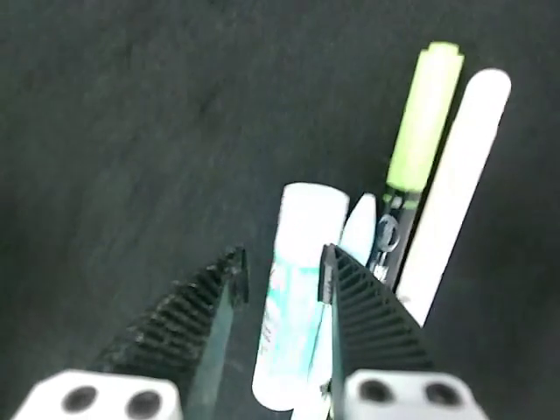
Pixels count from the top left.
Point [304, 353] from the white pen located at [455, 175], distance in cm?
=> 7.6 cm
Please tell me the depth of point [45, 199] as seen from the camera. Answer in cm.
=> 13.1 cm
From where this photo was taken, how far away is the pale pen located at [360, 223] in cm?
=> 12.5 cm
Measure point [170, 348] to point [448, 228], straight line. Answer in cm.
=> 8.6 cm
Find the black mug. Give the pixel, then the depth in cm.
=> No black mug in view, so I can't say.
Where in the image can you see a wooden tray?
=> I don't see any wooden tray in this image.
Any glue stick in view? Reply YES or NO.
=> YES
